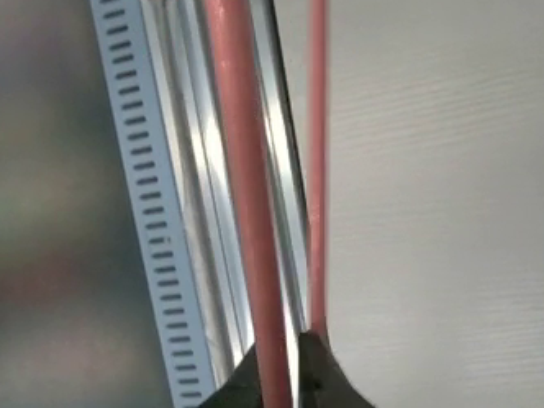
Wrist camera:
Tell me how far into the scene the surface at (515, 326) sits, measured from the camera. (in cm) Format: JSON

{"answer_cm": 39.9}

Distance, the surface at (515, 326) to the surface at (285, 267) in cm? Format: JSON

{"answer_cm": 15.7}

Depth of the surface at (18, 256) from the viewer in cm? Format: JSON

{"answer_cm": 52.8}

